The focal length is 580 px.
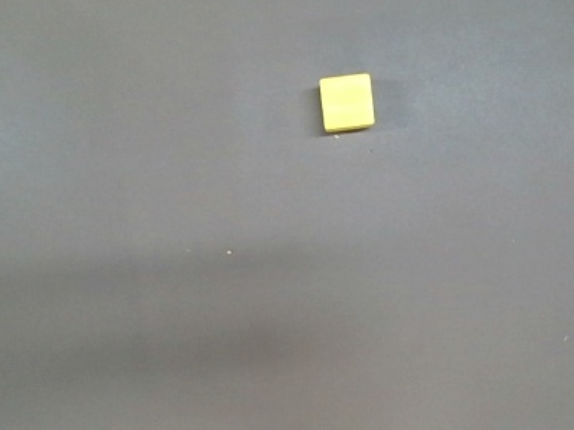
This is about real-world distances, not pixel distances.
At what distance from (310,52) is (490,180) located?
0.765ft

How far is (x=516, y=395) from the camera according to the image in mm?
627

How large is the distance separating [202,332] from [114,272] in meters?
0.119

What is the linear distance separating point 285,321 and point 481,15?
1.264 ft

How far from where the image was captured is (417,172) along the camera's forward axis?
615 mm

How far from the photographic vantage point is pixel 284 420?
654 millimetres

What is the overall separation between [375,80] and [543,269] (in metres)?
0.275

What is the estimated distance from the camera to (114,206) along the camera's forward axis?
2.127 feet

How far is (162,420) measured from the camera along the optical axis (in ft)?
2.190

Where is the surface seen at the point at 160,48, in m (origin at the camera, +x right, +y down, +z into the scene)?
(-0.131, -0.173, 0.628)

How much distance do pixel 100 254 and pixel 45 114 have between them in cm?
15.9

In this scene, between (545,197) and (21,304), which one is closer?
(545,197)

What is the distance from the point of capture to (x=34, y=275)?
66.4cm

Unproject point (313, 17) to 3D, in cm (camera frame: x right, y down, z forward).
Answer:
(2.9, -20.3, 61.1)

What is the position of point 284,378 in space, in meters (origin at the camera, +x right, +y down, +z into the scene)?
(-0.003, 0.189, 0.650)

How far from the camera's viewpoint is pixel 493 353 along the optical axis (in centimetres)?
62.5

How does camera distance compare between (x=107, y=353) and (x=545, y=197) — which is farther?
(x=107, y=353)

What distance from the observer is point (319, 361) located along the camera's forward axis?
0.644 metres

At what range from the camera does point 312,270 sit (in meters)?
0.635

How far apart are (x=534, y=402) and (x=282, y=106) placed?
43.9 centimetres
